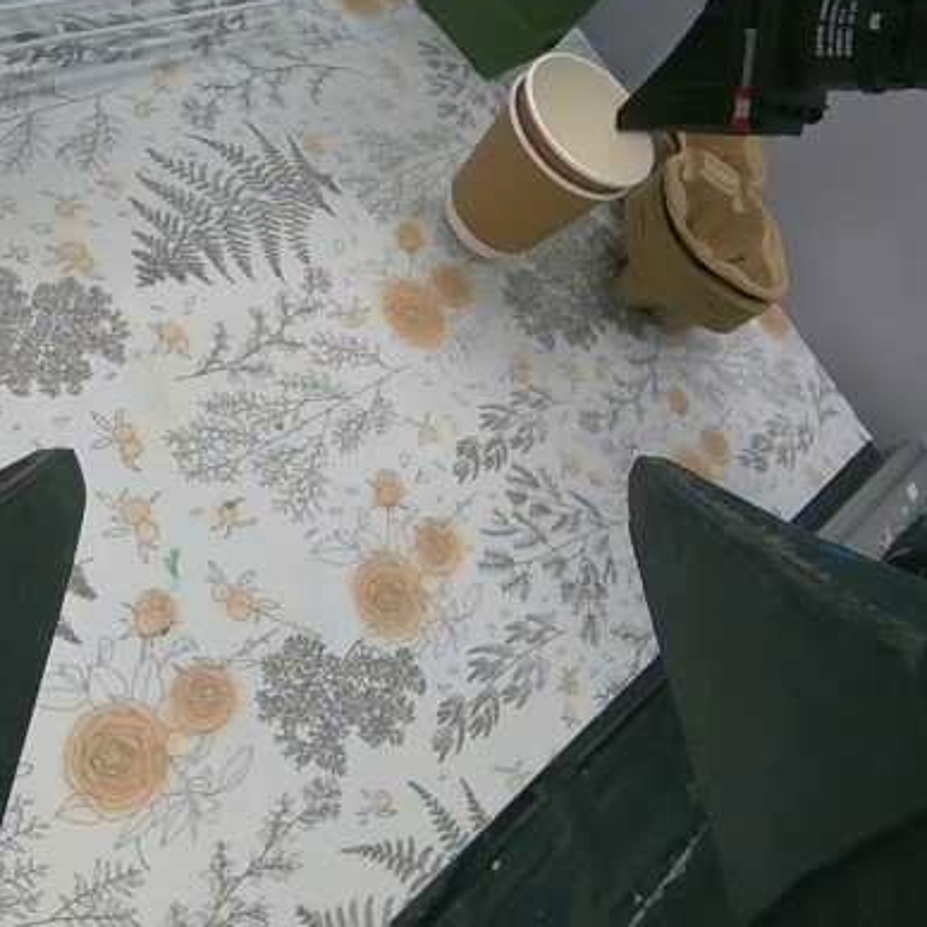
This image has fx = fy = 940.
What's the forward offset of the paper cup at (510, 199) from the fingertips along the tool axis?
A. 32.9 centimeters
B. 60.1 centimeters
A. 32.9 centimeters
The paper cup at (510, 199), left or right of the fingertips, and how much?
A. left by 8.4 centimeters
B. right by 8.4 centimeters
B. right by 8.4 centimeters
